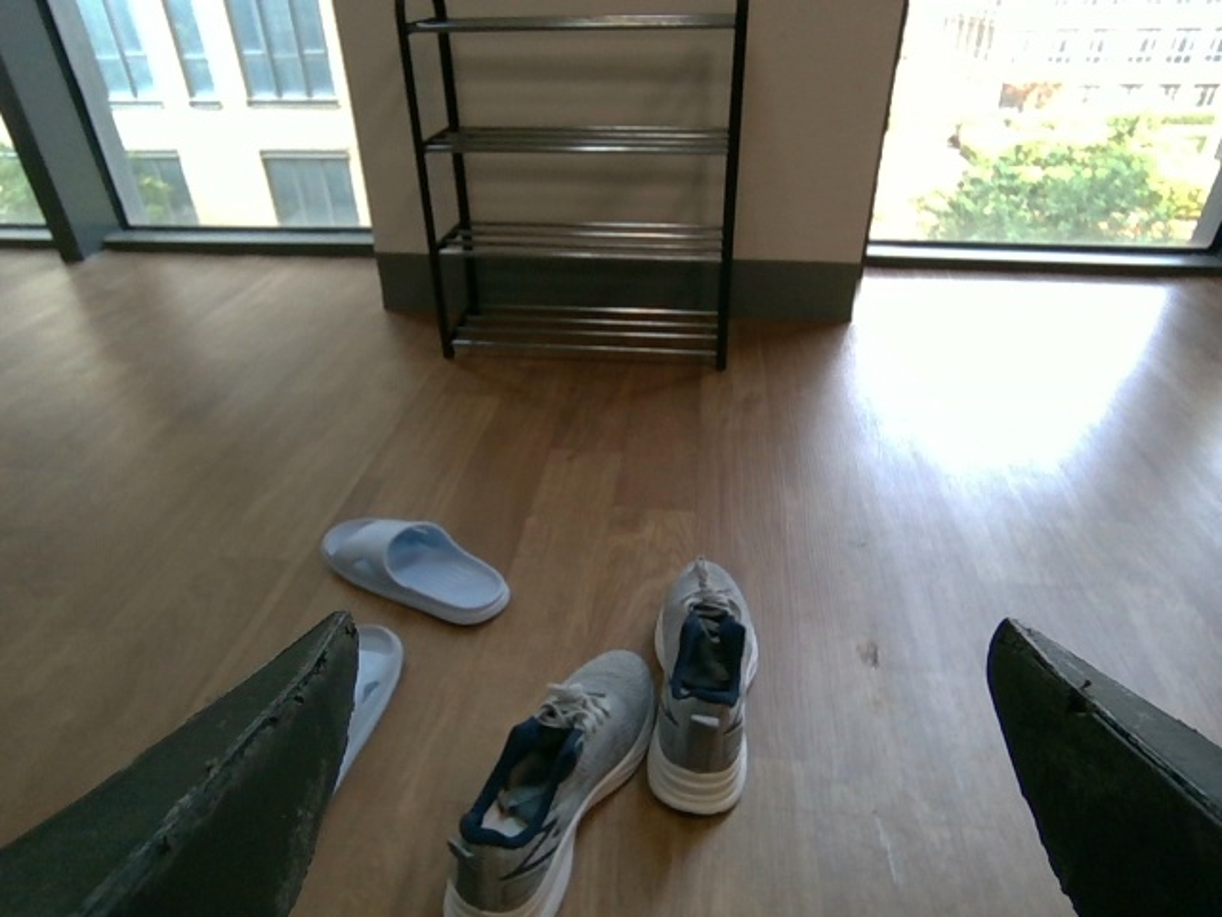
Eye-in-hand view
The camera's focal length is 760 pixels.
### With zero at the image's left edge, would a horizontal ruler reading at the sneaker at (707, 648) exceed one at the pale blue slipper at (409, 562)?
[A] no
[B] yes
[B]

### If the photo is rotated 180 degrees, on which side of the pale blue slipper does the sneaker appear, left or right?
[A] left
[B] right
[A]

